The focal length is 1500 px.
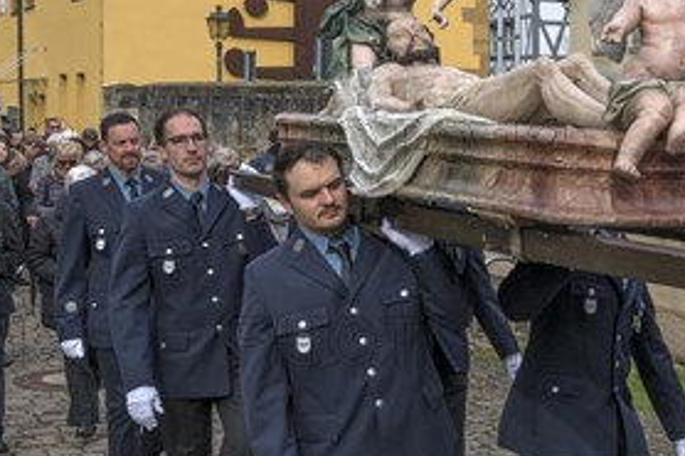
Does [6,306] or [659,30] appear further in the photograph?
[6,306]

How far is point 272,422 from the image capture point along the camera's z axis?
15.5ft

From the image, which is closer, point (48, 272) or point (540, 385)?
point (540, 385)

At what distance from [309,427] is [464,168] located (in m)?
0.95

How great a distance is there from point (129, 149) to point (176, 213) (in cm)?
172

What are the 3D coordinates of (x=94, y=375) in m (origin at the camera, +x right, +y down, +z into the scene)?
(-1.58, 0.95, 9.82)

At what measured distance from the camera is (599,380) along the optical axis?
5168 millimetres

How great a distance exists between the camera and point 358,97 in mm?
5874

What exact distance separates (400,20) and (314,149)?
1.48m

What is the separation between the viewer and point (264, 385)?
4.76m

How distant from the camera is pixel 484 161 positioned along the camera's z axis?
4583 millimetres

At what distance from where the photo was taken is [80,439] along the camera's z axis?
963cm

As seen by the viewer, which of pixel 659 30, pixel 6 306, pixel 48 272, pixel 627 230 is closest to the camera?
pixel 627 230

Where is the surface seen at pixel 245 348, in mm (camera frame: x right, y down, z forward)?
(-308, 385, 4838)

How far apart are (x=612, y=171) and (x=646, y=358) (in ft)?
5.23

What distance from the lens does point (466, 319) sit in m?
5.21

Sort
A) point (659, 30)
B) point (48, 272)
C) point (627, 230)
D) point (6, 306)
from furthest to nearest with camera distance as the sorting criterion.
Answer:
point (48, 272), point (6, 306), point (659, 30), point (627, 230)

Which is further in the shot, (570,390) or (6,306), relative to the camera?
(6,306)

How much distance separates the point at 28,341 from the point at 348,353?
9.52 m

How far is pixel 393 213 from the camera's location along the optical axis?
5.04 metres

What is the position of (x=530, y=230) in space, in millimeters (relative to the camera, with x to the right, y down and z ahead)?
(534, 7, 4232)

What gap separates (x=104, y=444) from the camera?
9512mm

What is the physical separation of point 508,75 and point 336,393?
1.16 m
